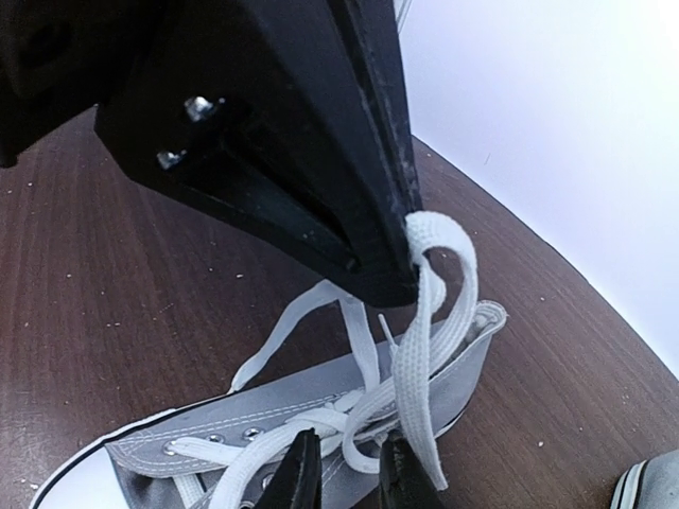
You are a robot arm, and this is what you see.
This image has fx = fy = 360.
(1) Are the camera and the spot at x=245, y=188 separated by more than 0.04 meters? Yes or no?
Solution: Yes
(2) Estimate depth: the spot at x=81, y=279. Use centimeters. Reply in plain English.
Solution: From where the picture was taken, the spot at x=81, y=279 is about 20.1 centimeters away.
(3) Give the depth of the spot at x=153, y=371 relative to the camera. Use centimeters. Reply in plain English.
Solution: The estimated depth of the spot at x=153, y=371 from the camera is 17.6 centimeters.
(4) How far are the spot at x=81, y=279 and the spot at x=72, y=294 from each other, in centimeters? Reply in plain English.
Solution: The 3D distance between the spot at x=81, y=279 and the spot at x=72, y=294 comes to 1.4 centimeters.
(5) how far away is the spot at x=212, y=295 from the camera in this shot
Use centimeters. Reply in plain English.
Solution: The z-distance from the camera to the spot at x=212, y=295 is 23.1 centimeters.
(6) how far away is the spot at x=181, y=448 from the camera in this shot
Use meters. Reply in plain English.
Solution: Along the camera's viewing axis, the spot at x=181, y=448 is 0.111 meters out.
